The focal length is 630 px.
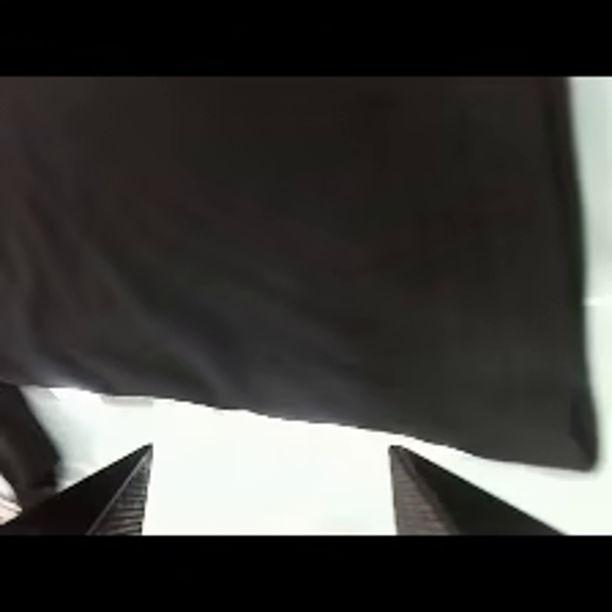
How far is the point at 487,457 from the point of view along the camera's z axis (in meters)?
0.218

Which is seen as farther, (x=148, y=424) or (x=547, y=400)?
(x=148, y=424)

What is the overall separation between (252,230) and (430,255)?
0.071 metres

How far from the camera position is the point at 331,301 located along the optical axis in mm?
228

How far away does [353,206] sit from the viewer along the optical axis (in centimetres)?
20.2

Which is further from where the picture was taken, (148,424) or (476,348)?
(148,424)

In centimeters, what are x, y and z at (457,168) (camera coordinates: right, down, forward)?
(5.3, -4.8, 17.5)

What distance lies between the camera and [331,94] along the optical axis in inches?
7.43

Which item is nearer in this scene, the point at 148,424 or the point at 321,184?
the point at 321,184

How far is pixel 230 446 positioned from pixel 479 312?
173 millimetres

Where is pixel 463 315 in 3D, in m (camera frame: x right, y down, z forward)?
(0.062, -0.008, 0.197)

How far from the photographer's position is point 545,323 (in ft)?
0.593

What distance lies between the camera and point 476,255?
0.604 ft

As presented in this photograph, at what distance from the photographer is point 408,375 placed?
22.2cm

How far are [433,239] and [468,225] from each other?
12 mm

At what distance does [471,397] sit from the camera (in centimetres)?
21.0

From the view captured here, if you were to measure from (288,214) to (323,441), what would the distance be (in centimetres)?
10.6

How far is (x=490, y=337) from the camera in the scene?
0.194 m

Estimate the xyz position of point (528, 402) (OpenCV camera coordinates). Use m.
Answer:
(0.083, 0.020, 0.197)

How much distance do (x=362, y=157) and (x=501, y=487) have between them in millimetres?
125

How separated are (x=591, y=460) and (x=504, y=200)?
8.6cm
